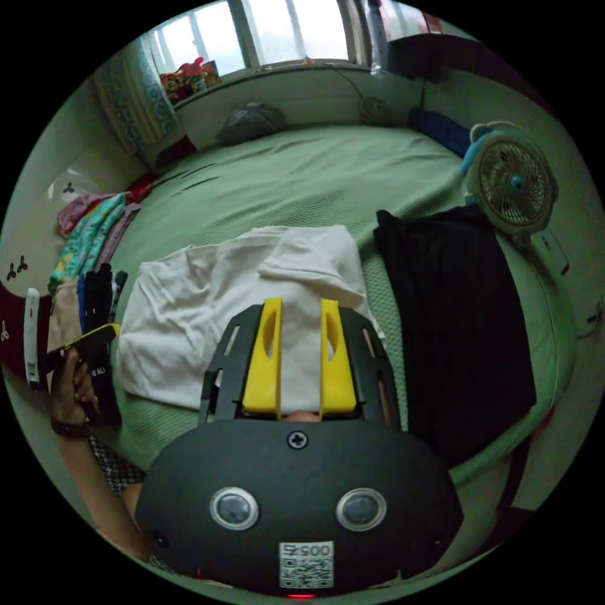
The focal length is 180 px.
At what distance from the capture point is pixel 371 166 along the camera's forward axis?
1.434 ft

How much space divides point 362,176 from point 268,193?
0.261 metres

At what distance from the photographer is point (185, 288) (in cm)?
28.8

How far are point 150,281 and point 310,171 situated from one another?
1.729ft

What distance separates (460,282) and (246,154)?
955mm

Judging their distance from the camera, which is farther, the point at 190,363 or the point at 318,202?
the point at 318,202

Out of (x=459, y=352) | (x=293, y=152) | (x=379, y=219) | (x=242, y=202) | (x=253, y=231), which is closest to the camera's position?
(x=459, y=352)

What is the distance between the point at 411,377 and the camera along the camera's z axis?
0.640 ft

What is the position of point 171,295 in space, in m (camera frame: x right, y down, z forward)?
(-0.264, -0.024, 0.292)

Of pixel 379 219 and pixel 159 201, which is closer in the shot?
pixel 379 219

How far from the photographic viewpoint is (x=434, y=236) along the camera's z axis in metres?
0.256

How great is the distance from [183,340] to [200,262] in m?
0.146

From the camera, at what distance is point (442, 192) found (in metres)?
0.318

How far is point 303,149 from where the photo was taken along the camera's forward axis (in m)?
0.568

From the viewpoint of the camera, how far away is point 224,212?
0.398m

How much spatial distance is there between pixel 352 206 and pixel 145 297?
19.40 inches

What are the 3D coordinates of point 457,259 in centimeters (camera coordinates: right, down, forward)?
(27.0, -8.4, 23.4)

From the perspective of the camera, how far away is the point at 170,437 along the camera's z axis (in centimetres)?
20.0

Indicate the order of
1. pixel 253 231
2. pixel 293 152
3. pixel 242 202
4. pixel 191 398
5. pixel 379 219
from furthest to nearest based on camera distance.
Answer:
pixel 293 152 → pixel 242 202 → pixel 253 231 → pixel 379 219 → pixel 191 398

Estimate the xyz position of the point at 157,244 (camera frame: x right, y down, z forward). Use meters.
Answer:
(-0.435, -0.186, 0.400)

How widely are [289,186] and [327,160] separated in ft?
0.749

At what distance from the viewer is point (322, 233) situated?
0.306 metres

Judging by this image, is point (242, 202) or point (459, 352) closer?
point (459, 352)
